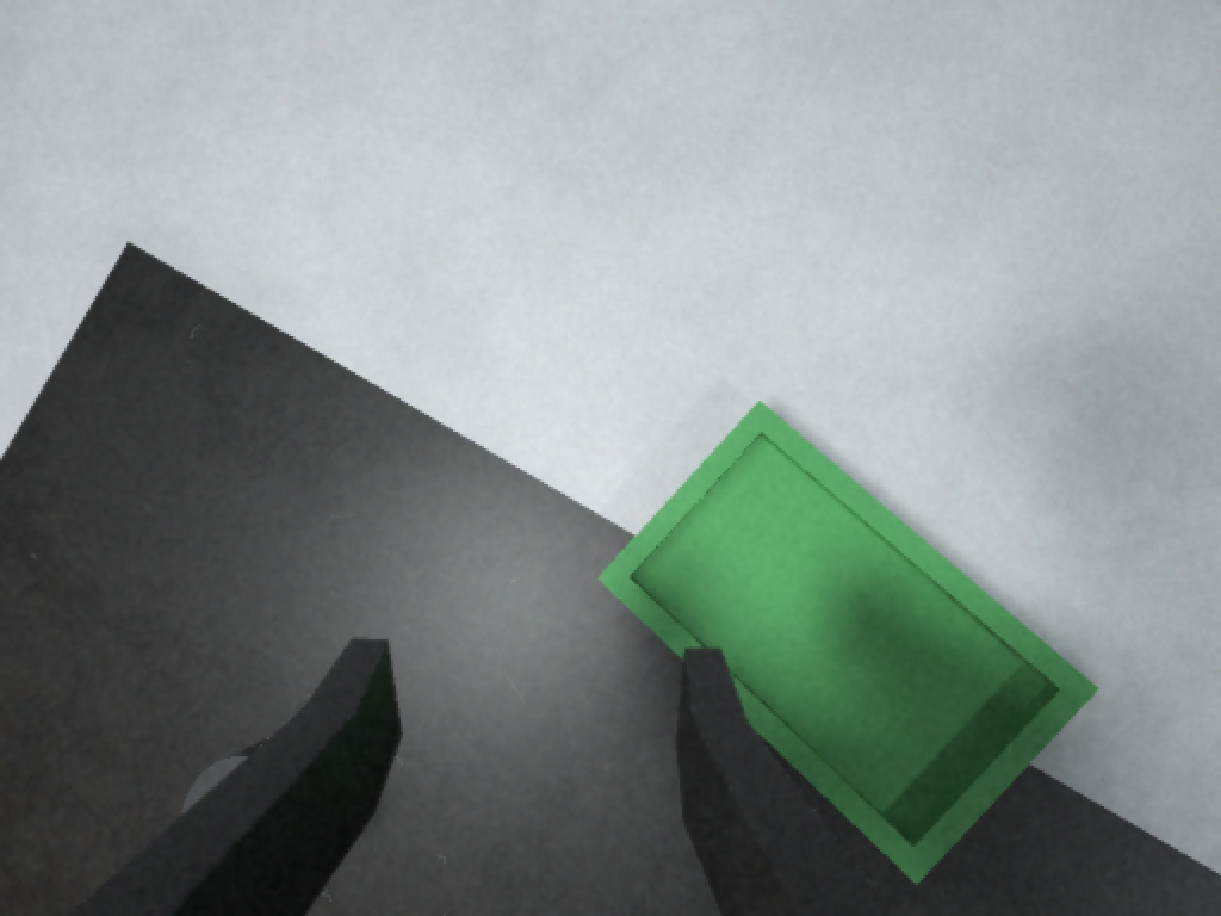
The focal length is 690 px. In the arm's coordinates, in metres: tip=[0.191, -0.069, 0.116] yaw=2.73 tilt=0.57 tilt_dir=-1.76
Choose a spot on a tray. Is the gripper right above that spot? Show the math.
Tray: at (847, 640)
Where the gripper would land: (620, 615)
Gap right in the image ≈ 0.073 m
Gap up in the image ≈ -0.004 m
Image right, in the arm's axes = (cos(yaw), sin(yaw)) = (cos(2.73), sin(2.73)) = (-0.916, 0.400)
Image up, in the arm's axes = (-sin(yaw), cos(yaw)) = (-0.400, -0.916)
Move = gap right · image right + gap up · image up = 0.073 · (-0.916, 0.400) + (-0.004) · (-0.400, -0.916) = (-0.065, 0.033) m
New position = tip + move = (0.191, -0.069) + (-0.065, 0.033) = (0.126, -0.036) m
Length of the move = √((-0.065)² + 0.033²) = 0.073 m
Lined up (within 0.02 m)? 0.073 ≥ 0.02, so no
